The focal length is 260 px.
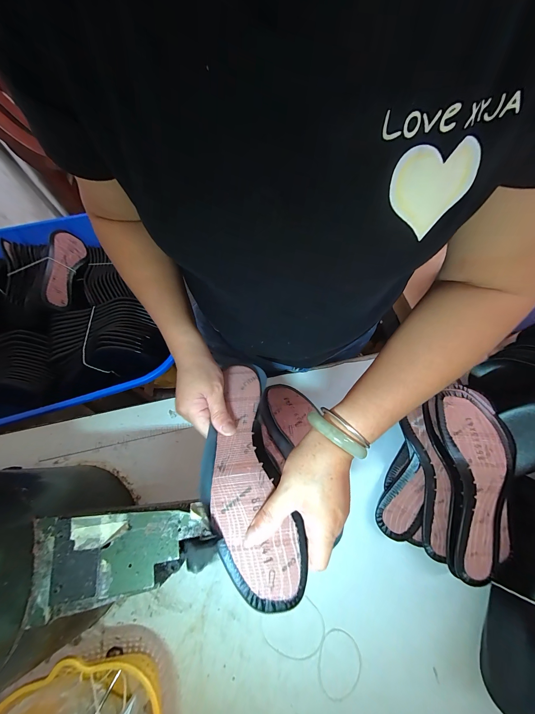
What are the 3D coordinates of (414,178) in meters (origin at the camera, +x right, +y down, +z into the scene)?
(0.081, -0.098, 0.143)

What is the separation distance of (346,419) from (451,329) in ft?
0.41

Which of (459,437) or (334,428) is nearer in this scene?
(334,428)

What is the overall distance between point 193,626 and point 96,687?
12.8 centimetres

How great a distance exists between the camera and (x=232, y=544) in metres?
0.25

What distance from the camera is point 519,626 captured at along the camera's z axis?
0.32 m

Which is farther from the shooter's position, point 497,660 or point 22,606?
point 497,660

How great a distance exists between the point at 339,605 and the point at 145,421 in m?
0.42

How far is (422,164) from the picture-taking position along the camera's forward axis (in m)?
0.14

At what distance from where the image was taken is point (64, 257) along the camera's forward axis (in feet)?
2.00

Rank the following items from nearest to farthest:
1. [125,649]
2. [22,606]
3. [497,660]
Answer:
[22,606] → [497,660] → [125,649]

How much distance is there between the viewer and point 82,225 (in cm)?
69.2

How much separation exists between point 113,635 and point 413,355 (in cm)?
54.6

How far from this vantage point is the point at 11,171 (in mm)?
1014

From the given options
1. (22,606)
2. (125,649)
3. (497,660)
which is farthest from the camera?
(125,649)

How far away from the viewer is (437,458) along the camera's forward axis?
0.37 metres

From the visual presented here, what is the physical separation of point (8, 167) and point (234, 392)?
1.40 meters

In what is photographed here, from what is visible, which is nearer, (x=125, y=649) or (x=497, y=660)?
(x=497, y=660)

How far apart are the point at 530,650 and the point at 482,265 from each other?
17.17 inches

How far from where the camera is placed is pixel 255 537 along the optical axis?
24.1 centimetres

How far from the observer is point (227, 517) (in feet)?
0.84

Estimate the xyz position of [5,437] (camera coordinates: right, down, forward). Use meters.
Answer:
(-0.473, 0.145, 0.469)

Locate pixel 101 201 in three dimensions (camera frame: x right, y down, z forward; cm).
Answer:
(-19.1, -18.0, 30.0)
